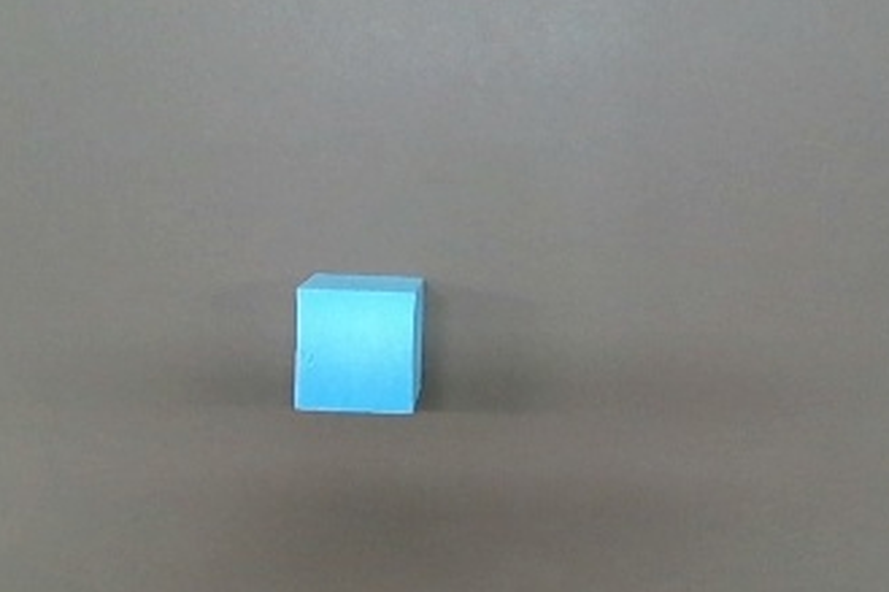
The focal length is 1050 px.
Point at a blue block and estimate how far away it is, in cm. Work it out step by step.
Position in the image: (360, 323)
Opposite edges: (356, 412), (361, 277)
Apparent size = √((361 - 356)² + (412 - 277)²) = 135 px
Real size ≈ 6.7 cm
Distance = focal length × real size / apparent size = 1050 × 6.7 / 135 = 52.1 cm
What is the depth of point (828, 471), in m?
0.582
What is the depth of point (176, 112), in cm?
55.8
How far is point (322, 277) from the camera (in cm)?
57.1
